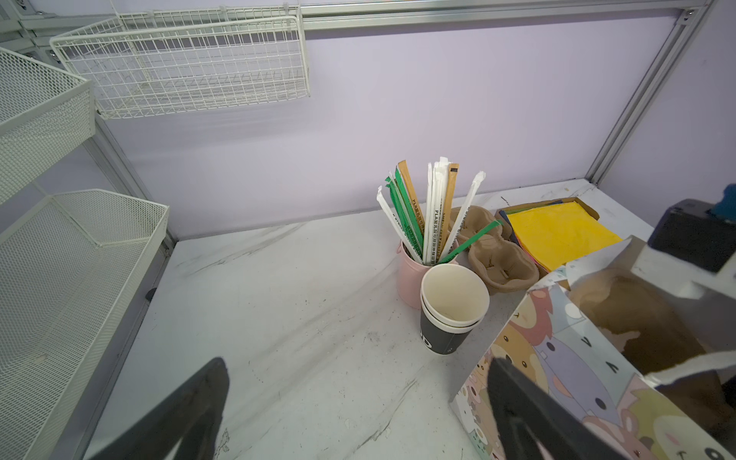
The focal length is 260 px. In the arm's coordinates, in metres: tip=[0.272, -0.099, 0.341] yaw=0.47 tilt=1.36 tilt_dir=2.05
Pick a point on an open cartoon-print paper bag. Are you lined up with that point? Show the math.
Open cartoon-print paper bag: pixel (557, 358)
Spot straight below the gripper: below the picture
Offset right in the picture ≈ 0.130 m
Offset up in the picture ≈ 0.042 m
Picture right, in the arm's axes = (cos(yaw), sin(yaw)) = (cos(0.47), sin(0.47)) = (0.892, 0.453)
Picture up, in the arm's axes = (-sin(yaw), cos(yaw)) = (-0.453, 0.892)
Move = offset right × picture right + offset up × picture up = 0.130 × (0.892, 0.453) + 0.042 × (-0.453, 0.892) = (0.097, 0.096) m
Target = tip + move = (0.272, -0.099) + (0.097, 0.096) = (0.369, -0.003) m
Length of the move = √(0.097² + 0.096²) = 0.136 m
Lined up (within 0.02 m)? 0.136 ≥ 0.02, so no
